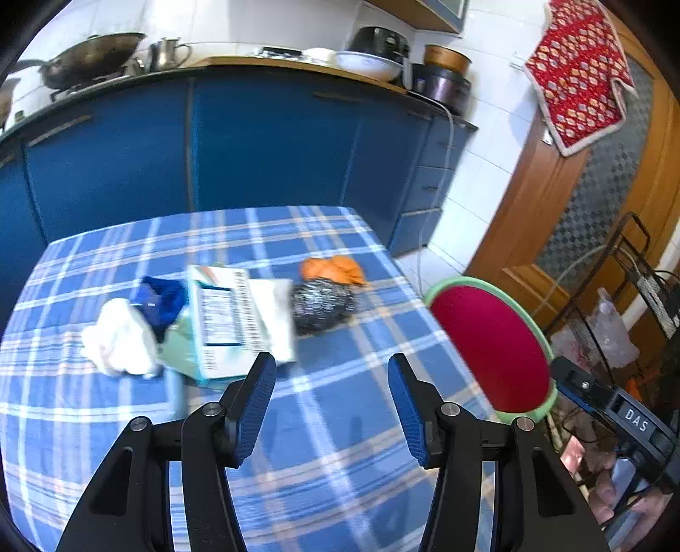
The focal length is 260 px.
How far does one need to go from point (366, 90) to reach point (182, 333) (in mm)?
752

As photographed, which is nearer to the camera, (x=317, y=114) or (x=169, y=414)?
(x=169, y=414)

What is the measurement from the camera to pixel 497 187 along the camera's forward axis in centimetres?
104.8

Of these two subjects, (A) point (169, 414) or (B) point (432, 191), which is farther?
(B) point (432, 191)

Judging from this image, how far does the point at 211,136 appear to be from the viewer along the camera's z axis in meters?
0.44

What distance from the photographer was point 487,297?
0.39 m

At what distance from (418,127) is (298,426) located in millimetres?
1005

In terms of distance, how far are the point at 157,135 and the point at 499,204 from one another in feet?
4.48

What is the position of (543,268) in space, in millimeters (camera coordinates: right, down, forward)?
(1008, -99, 956)

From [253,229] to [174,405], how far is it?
10.19 inches

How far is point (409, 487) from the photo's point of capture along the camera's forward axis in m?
0.14

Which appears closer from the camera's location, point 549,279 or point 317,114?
point 317,114

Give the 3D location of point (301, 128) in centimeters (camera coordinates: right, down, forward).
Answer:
(-8.2, -40.6, 56.5)

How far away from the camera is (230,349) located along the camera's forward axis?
0.522ft

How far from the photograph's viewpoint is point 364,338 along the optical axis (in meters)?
0.24

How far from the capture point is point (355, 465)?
15.5cm

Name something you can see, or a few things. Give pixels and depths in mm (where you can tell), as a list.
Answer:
- wok [92,57]
- crumpled orange wrapper [334,268]: 270 mm
- crumpled dark blue wrapper [164,299]: 192 mm
- crumpled white tissue [121,340]: 153 mm
- flattened printed carton [232,319]: 173 mm
- crumpled black-and-silver wrapper [323,306]: 221 mm

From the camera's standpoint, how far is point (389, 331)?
25.3 centimetres
